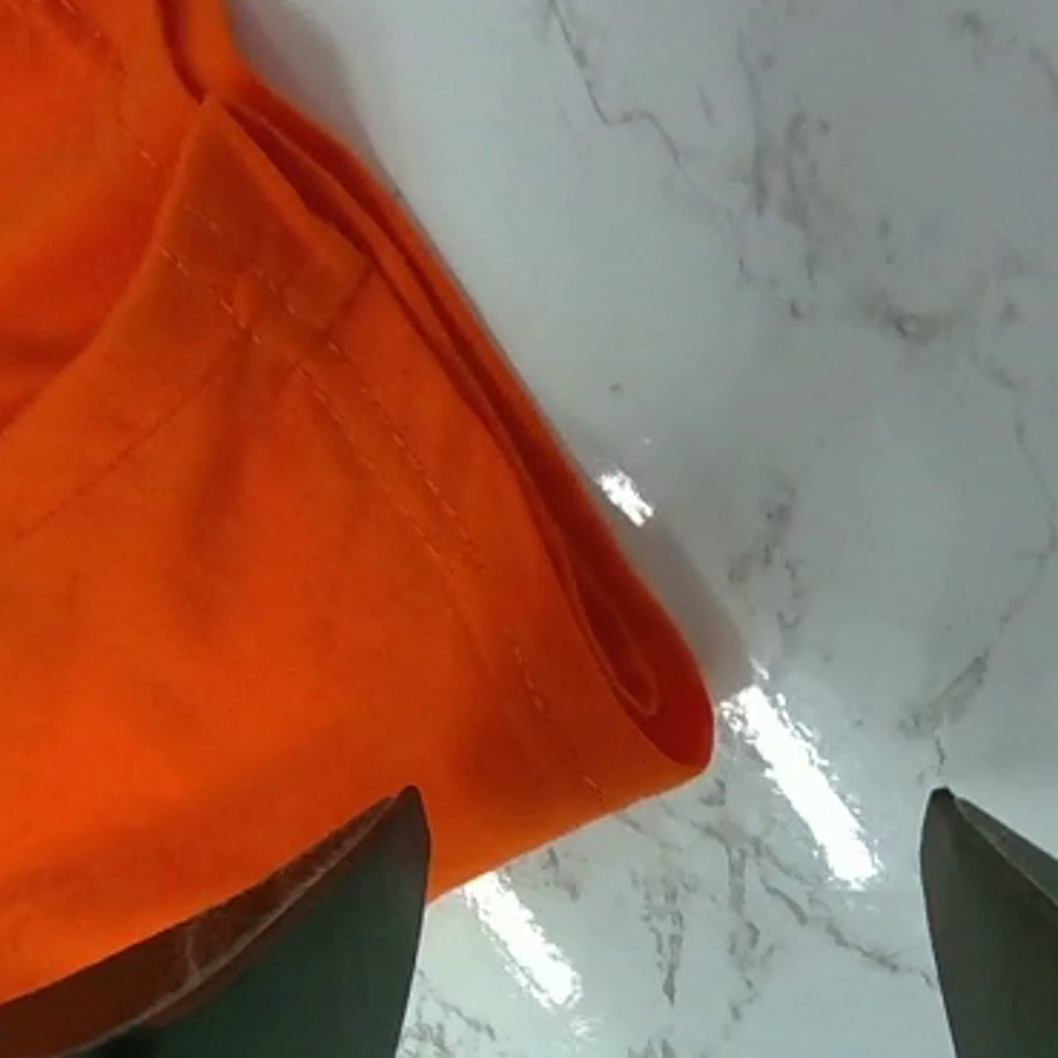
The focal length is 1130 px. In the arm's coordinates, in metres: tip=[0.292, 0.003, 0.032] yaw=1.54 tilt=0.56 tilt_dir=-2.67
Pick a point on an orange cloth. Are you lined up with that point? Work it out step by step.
Orange cloth: pixel (190, 546)
Going straight down, the gripper lands at: (699, 781)
Offset right in the picture ≈ -0.083 m
Offset up in the picture ≈ 0.029 m
Picture right, in the arm's axes = (cos(yaw), sin(yaw)) = (cos(1.54), sin(1.54)) = (0.031, 1.000)
Picture up, in the arm's axes = (-sin(yaw), cos(yaw)) = (-1.000, 0.031)
Move = offset right * picture right + offset up * picture up = -0.083 * (0.031, 1.000) + 0.029 * (-1.000, 0.031) = (-0.032, -0.082) m
New position = tip + move = (0.292, 0.003) + (-0.032, -0.082) = (0.260, -0.079) m
Distance to move = sqrt((-0.032)^2 + (-0.082)^2) = 0.088 m
Lined up (within 0.02 m)? 0.088 >= 0.02, so no
